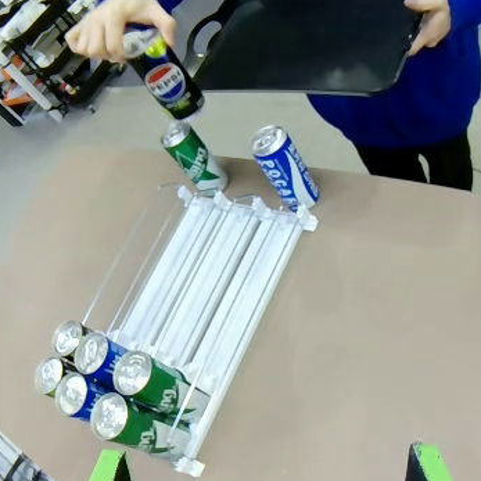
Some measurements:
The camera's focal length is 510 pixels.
> For a two-finger grasp, how wide is the can at x=275, y=151? A rough figure will do.
Around 5 cm across.
> please estimate depth for the can at x=275, y=151
A rough figure will do.
61 cm or so.
> Who's farther from the camera here, the rack at x=183, y=297 or the blue hoodie?
It would be the blue hoodie.
